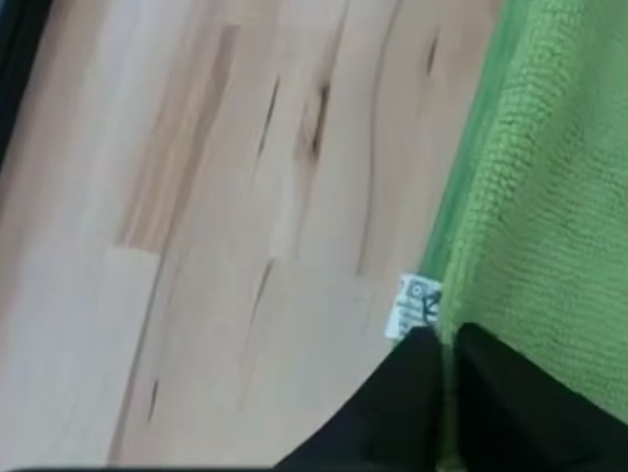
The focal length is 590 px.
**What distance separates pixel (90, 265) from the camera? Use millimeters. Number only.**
238

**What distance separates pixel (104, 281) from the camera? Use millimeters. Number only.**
233

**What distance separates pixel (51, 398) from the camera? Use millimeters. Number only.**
232

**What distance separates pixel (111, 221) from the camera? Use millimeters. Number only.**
237

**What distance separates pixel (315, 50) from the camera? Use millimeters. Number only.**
214

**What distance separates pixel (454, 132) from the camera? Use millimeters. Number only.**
184

